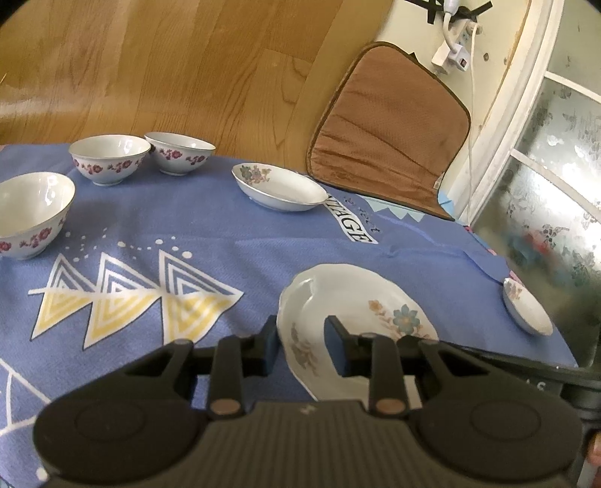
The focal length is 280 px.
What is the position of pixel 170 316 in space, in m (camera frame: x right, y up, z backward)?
(-0.079, -0.034, -0.145)

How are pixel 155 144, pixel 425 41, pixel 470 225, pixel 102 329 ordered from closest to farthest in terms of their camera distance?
pixel 102 329
pixel 155 144
pixel 425 41
pixel 470 225

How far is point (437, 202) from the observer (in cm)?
66.9

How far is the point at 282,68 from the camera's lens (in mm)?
389

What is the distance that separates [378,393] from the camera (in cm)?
6.5

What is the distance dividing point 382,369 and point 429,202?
2.079ft

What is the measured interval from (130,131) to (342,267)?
1.311 ft

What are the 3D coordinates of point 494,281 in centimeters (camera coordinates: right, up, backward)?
(29.1, -3.7, -36.4)

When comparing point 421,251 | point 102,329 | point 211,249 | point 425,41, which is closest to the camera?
point 102,329

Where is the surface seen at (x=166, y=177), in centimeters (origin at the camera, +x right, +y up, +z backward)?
(-15.8, 9.0, -27.6)

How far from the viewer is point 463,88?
1.652ft

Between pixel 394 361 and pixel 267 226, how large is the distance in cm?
20.3

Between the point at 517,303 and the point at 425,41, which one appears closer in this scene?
the point at 517,303

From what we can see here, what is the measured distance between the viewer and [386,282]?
7.80 inches

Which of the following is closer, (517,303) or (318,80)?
(517,303)

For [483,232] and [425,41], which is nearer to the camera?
[425,41]

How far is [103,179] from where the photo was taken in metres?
0.211

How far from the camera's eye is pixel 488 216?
65.6 centimetres

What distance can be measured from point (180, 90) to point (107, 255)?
0.340m

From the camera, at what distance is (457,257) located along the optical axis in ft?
1.200

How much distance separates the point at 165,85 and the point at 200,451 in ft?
1.569

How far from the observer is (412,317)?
0.620 ft

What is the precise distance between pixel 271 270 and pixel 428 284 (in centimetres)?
17.1
